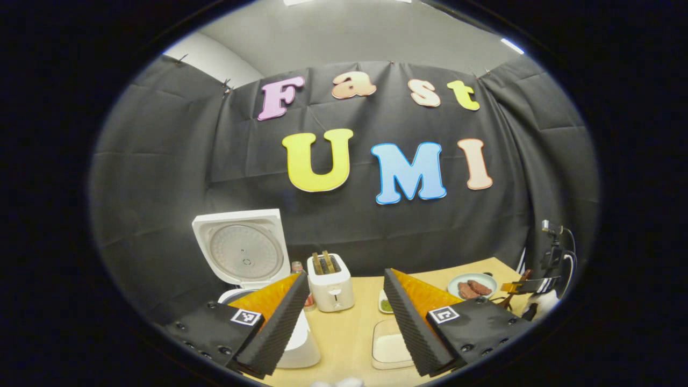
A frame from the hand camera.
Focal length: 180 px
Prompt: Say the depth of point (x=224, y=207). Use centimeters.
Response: Around 85.7 centimeters.

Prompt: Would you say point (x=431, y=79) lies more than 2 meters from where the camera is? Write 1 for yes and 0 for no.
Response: 0

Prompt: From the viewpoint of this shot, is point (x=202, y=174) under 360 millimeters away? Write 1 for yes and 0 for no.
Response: 0

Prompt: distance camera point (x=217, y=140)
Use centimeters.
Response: The camera is 86.7 centimeters from point (x=217, y=140).

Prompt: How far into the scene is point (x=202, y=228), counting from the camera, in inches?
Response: It's roughly 12.8 inches from the lens.

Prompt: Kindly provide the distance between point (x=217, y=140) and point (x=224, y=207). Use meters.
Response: Around 0.522 meters.

